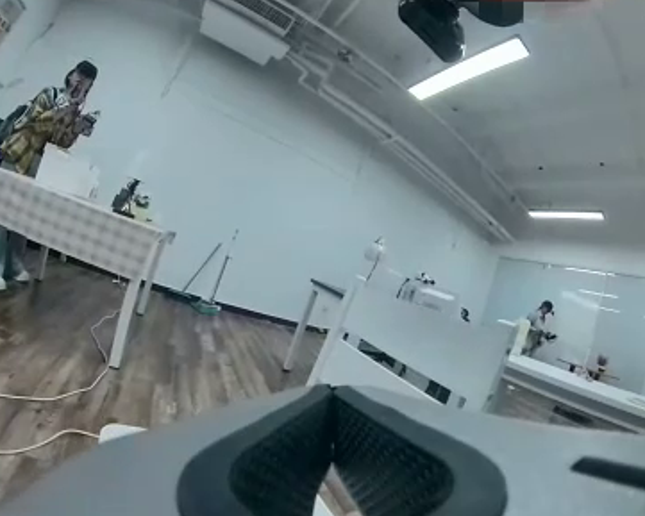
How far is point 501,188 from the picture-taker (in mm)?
4534

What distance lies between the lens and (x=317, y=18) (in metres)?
2.330

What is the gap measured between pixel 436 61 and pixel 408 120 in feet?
3.638

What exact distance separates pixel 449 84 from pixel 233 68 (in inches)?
97.46

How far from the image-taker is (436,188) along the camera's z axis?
4.468 metres

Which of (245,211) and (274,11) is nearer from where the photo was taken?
(274,11)

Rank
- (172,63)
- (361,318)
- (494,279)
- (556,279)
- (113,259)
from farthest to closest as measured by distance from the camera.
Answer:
(494,279), (556,279), (172,63), (113,259), (361,318)

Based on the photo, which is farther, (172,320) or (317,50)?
(317,50)

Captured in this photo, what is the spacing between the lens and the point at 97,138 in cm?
227.3

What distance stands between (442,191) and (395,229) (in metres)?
1.215

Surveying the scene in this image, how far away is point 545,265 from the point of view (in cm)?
442.0

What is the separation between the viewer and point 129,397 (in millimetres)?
1033

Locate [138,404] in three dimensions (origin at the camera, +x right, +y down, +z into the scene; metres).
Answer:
(-0.847, 0.672, 1.017)

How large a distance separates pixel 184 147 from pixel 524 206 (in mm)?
5223

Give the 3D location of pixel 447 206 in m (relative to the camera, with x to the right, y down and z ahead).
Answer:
(2.304, -0.961, 4.654)

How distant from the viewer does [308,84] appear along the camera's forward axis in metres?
2.892

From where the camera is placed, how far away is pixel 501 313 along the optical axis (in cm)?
488.6

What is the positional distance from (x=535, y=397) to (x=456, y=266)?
2.694m

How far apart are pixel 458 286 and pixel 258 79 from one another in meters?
4.943

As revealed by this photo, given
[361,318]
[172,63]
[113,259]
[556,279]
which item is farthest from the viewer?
[556,279]

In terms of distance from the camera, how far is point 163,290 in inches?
111.07

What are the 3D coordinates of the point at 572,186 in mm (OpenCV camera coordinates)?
(4337, -1247, 3577)

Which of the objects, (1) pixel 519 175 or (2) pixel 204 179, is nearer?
(2) pixel 204 179
